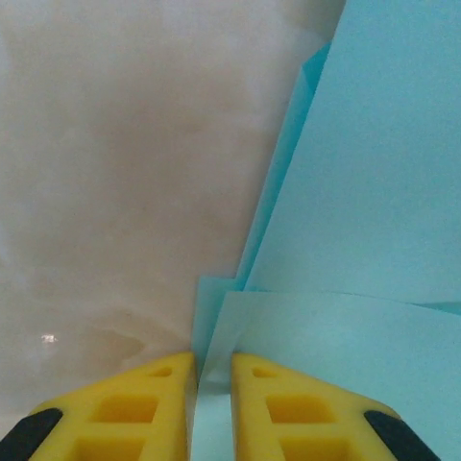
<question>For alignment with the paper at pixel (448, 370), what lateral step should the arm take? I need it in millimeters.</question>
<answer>right 63 millimeters</answer>
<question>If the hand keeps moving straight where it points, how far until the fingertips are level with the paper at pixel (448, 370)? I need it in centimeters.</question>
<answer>approx. 0.5 centimeters</answer>
